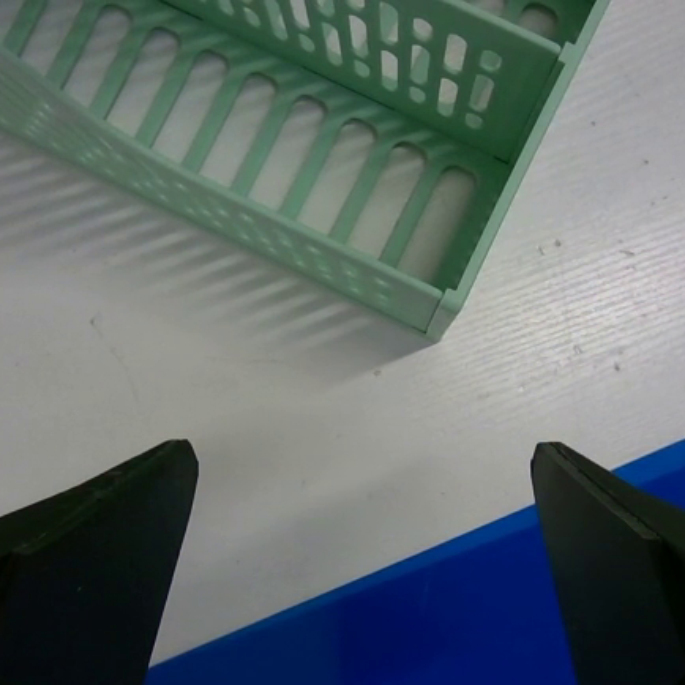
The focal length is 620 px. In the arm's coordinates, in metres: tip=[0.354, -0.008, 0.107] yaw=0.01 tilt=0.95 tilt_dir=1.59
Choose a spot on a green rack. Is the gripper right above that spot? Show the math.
Green rack: pixel (453, 82)
Where the gripper would land: (376, 444)
Offset right in the picture ≈ 0.029 m
Offset up in the picture ≈ 0.128 m
Picture right, in the arm's axes = (cos(yaw), sin(yaw)) = (cos(0.01), sin(0.01)) = (1.000, 0.010)
Picture up, in the arm's axes = (-sin(yaw), cos(yaw)) = (-0.010, 1.000)
Move = offset right · picture right + offset up · picture up = 0.029 · (1.000, 0.010) + 0.128 · (-0.010, 1.000) = (0.028, 0.128) m
Target = tip + move = (0.354, -0.008) + (0.028, 0.128) = (0.382, 0.120) m
Length of the move = √(0.028² + 0.128²) = 0.131 m
Lined up (within 0.02 m)? 0.131 ≥ 0.02, so no
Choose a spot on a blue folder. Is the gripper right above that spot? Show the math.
Blue folder: pixel (436, 655)
Where the gripper would land: (376, 444)
Offset right in the picture ≈ 0.024 m
Offset up in the picture ≈ -0.086 m
Picture right, in the arm's axes = (cos(yaw), sin(yaw)) = (cos(0.01), sin(0.01)) = (1.000, 0.010)
Picture up, in the arm's axes = (-sin(yaw), cos(yaw)) = (-0.010, 1.000)
Move = offset right · picture right + offset up · picture up = 0.024 · (1.000, 0.010) + (-0.086) · (-0.010, 1.000) = (0.025, -0.086) m
Target = tip + move = (0.354, -0.008) + (0.025, -0.086) = (0.379, -0.094) m
Length of the move = √(0.025² + (-0.086)²) = 0.090 m
Lined up (within 0.02 m)? 0.090 ≥ 0.02, so no
